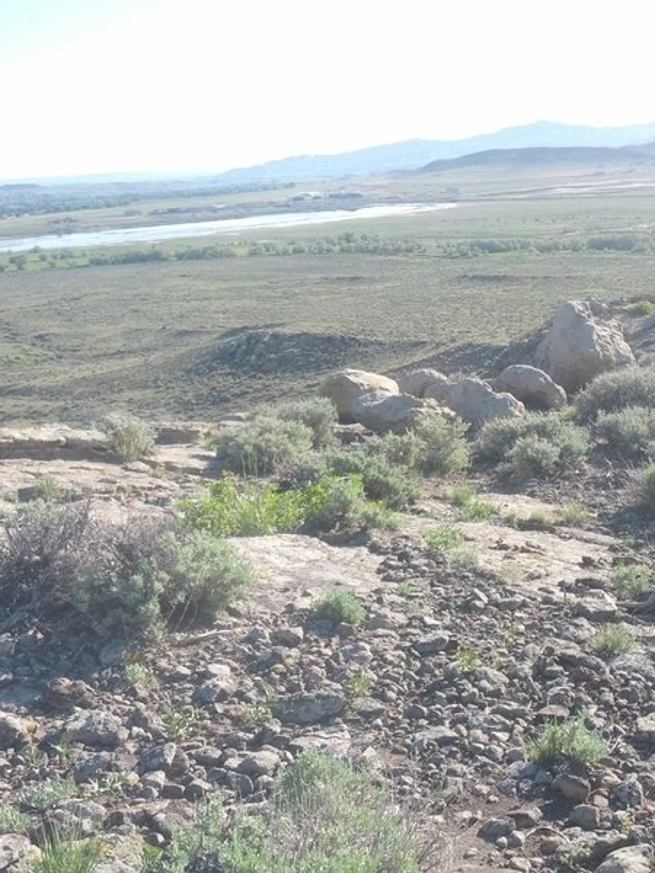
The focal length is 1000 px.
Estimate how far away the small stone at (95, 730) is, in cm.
488.3
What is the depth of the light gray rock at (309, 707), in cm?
530.5
